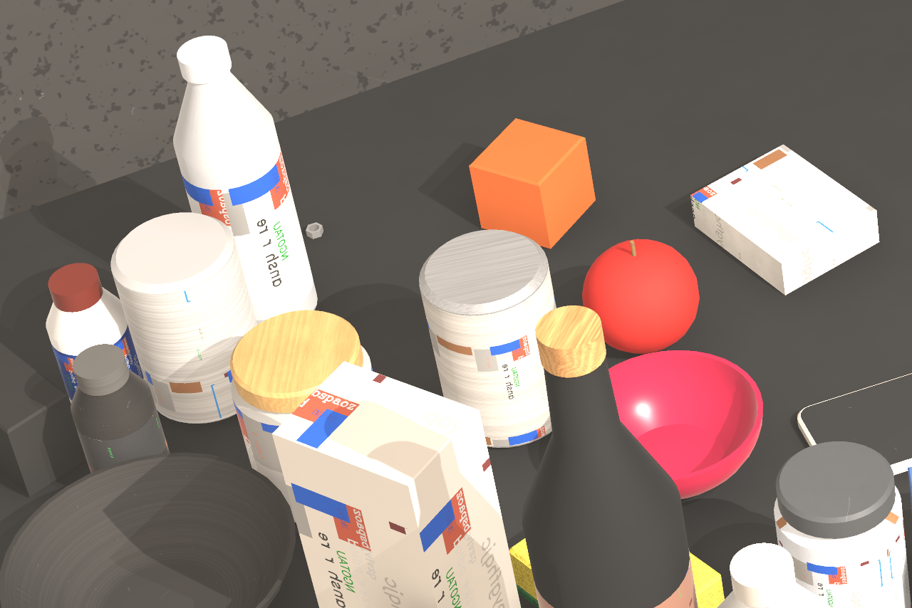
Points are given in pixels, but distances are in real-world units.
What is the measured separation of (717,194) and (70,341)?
40.6 centimetres

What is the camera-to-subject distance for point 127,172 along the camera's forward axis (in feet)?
6.750

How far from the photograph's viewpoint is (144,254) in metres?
1.758

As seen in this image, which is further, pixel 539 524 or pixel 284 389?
pixel 284 389

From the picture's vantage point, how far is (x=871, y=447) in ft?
5.522

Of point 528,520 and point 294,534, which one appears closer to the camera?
point 528,520

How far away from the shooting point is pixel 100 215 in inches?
77.99

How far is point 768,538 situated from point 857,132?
1.202 feet

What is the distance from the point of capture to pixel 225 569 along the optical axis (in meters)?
1.697

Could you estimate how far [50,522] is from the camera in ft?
5.590

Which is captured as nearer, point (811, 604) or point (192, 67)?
point (811, 604)

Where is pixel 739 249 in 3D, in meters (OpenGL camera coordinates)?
(0.173, 0.033, -1.831)

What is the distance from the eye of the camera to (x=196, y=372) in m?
1.773

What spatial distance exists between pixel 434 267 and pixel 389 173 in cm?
26.9

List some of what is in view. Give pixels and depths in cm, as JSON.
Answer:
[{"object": "bottle", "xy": [113, 409], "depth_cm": 170.9}]

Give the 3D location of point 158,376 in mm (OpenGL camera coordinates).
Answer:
(-177, -43, -1784)

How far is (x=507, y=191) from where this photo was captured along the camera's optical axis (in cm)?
186.5

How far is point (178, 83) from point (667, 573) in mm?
735
